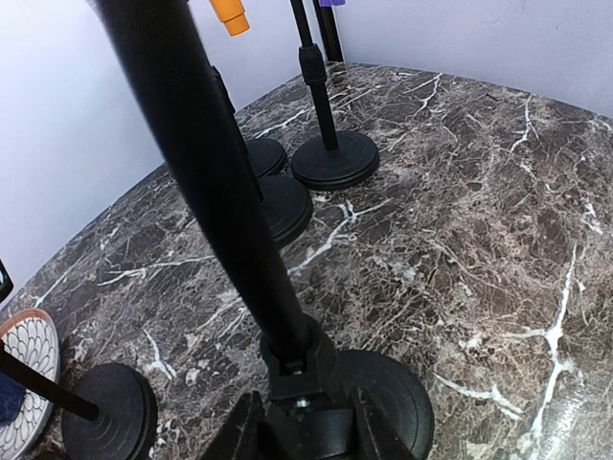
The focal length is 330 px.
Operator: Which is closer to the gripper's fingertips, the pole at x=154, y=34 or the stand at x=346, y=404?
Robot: The stand.
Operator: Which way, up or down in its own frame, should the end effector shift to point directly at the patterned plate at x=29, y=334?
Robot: Down.
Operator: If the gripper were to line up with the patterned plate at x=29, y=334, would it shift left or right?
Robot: Left.
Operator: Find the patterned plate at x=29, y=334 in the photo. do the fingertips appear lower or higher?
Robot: Lower.
